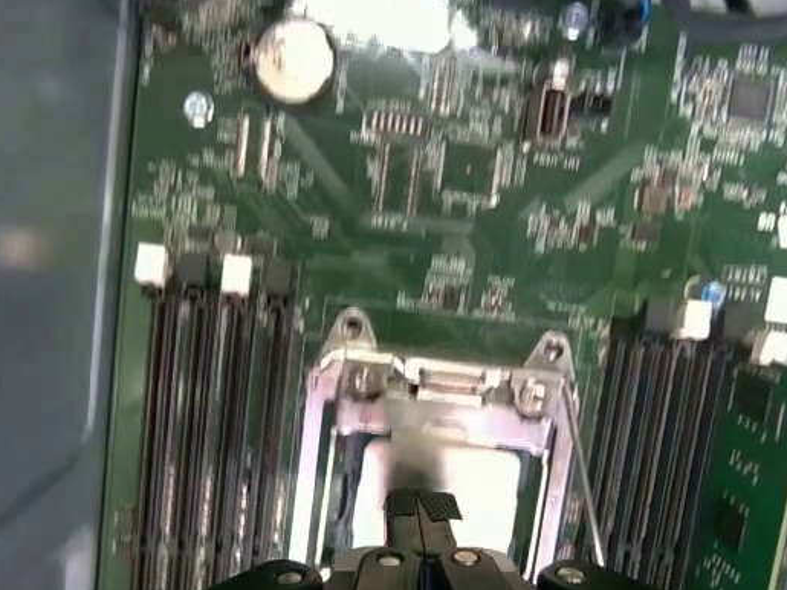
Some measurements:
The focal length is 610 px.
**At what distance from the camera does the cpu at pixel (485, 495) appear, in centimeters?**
About 16.6 centimeters.

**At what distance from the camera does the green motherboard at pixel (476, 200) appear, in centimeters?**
About 16.5 centimeters.

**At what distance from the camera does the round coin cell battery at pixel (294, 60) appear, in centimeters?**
About 15.3 centimeters.

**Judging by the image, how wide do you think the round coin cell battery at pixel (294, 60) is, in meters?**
About 0.022 meters.

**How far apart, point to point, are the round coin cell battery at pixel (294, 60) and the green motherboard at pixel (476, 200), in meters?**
About 0.060 meters.

